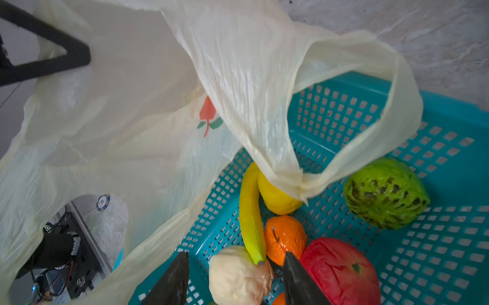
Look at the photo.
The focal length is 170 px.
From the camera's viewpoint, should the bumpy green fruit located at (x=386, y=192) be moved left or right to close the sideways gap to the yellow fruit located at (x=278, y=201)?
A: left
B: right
A
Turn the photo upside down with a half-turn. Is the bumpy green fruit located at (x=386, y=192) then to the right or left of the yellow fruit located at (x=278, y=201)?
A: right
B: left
B
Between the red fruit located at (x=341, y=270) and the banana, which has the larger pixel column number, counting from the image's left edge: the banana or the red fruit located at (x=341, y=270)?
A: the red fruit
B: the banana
A
